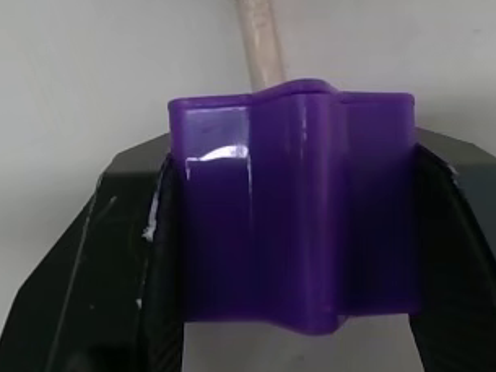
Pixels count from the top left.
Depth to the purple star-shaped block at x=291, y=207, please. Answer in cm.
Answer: Approximately 7.5 cm.
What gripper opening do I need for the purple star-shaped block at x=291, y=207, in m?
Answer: roughly 0.029 m
